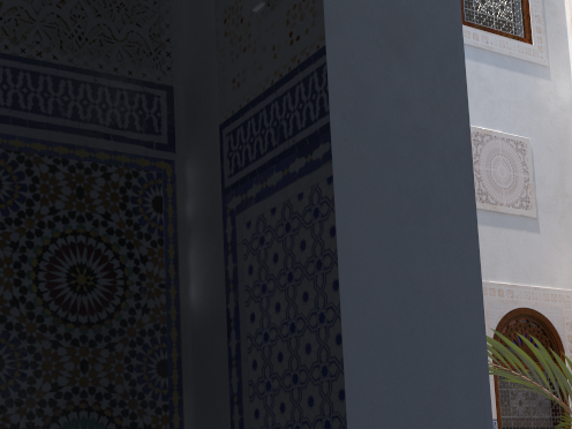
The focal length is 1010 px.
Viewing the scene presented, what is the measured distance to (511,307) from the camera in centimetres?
633

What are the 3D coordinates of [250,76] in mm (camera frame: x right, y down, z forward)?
(-42, -166, 1276)

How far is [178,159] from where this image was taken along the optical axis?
1448 millimetres

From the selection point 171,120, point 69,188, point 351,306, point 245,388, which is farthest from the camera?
point 171,120

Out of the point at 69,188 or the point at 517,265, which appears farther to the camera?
the point at 517,265

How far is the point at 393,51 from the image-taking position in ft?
2.88

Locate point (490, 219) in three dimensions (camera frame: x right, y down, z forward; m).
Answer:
(1.30, 0.03, 6.44)

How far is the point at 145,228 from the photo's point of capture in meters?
1.39

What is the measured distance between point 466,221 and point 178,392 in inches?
24.0

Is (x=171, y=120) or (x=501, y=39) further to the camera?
(x=501, y=39)

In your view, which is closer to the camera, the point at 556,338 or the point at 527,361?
the point at 527,361

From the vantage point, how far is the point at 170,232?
55.5 inches

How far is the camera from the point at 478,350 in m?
0.84

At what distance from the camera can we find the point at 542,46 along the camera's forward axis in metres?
7.11

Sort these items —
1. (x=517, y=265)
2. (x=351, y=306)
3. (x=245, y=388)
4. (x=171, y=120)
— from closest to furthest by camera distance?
(x=351, y=306) < (x=245, y=388) < (x=171, y=120) < (x=517, y=265)

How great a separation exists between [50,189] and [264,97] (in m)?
0.31

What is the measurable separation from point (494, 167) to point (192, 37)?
531 centimetres

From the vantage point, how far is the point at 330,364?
105 centimetres

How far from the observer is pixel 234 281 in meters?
1.26

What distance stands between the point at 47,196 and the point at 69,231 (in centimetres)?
5

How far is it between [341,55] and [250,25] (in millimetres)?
464

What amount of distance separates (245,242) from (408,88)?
422 mm

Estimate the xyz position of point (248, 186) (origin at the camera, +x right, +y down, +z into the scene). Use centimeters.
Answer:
(-5, -3, 125)
